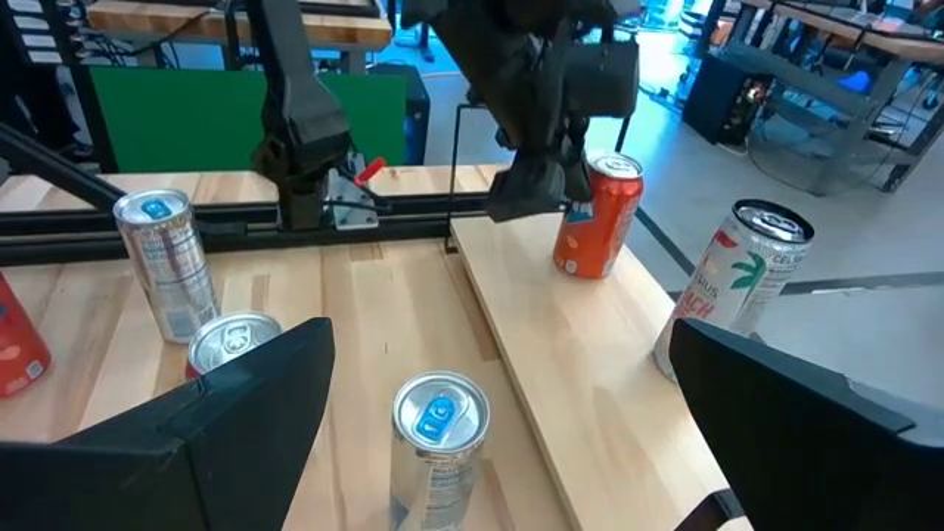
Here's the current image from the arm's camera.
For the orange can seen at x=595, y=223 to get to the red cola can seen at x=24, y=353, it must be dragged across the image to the left.
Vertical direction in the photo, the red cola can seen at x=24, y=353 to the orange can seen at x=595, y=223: up.
